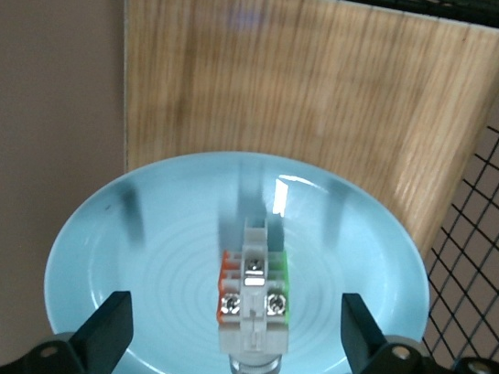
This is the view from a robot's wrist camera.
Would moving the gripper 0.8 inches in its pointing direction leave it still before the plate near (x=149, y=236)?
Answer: No
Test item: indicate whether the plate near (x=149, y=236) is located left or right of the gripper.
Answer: Left
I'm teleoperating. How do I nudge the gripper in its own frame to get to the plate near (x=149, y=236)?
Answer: 1.7 inches left, 1.3 inches up, 0.4 inches forward
